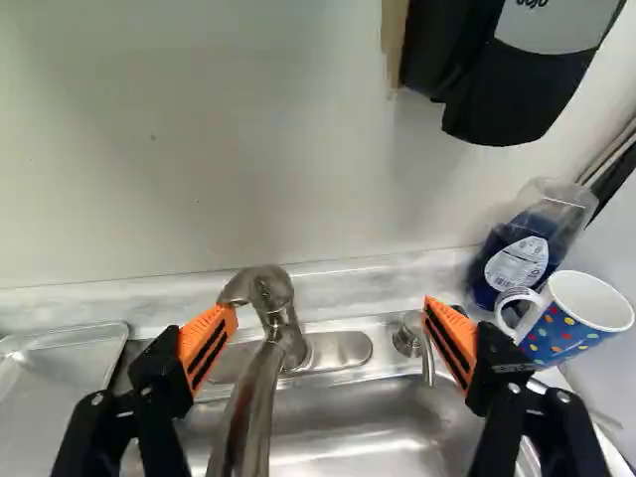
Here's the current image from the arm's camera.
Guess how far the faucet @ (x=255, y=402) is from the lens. About 15.5 centimetres.
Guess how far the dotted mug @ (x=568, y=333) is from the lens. About 26.9 centimetres.
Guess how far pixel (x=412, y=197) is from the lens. About 32.0 centimetres.
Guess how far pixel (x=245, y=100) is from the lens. About 22.1 centimetres.
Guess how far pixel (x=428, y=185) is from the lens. About 31.0 centimetres.
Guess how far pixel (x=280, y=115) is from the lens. About 23.3 centimetres.
